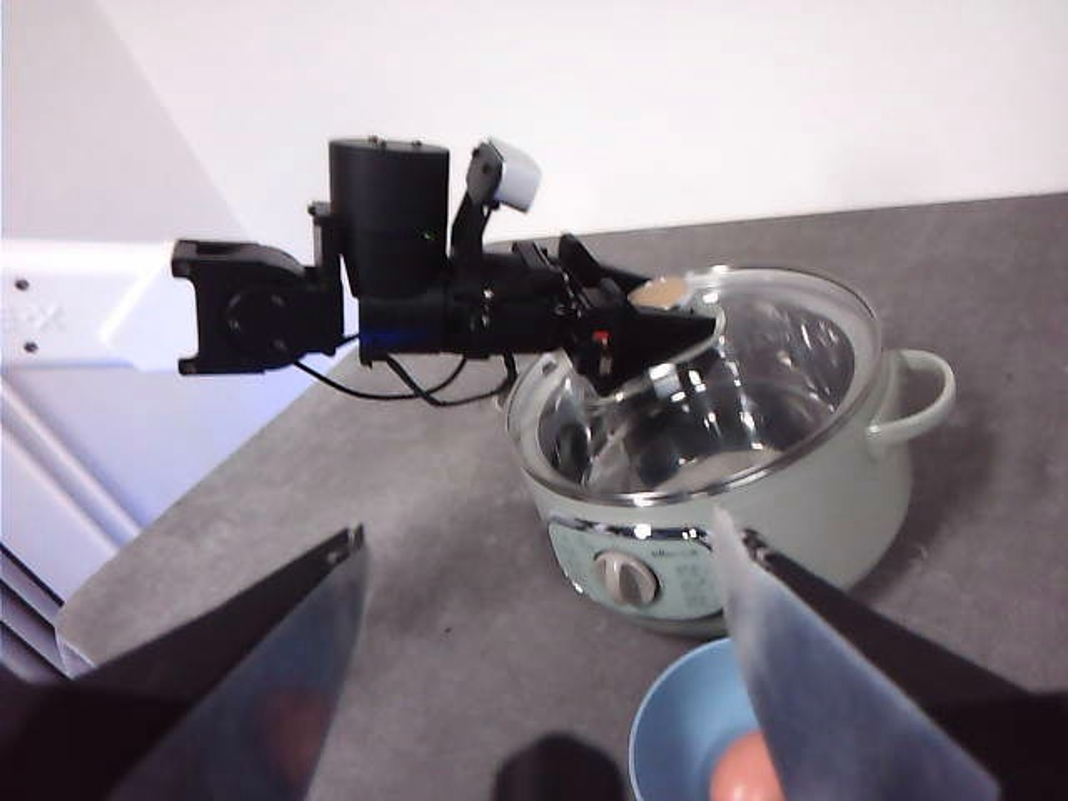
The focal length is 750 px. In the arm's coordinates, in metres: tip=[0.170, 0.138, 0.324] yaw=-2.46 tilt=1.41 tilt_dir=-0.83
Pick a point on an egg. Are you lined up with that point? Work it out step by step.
Egg: pixel (746, 771)
Going straight down, the gripper lands: below the picture
Gap right in the picture ≈ 0.013 m
Gap up in the picture ≈ 0.118 m
Picture right, in the arm's axes = (cos(yaw), sin(yaw)) = (cos(-2.46), sin(-2.46)) = (-0.777, -0.630)
Picture up, in the arm's axes = (-sin(yaw), cos(yaw)) = (0.630, -0.777)
Move = gap right · picture right + gap up · picture up = 0.013 · (-0.777, -0.630) + 0.118 · (0.630, -0.777) = (0.064, -0.100) m
New position = tip + move = (0.170, 0.138) + (0.064, -0.100) = (0.234, 0.038) m
Length of the move = √(0.064² + (-0.100)²) = 0.119 m
Lined up (within 0.02 m)? 0.119 ≥ 0.02, so no
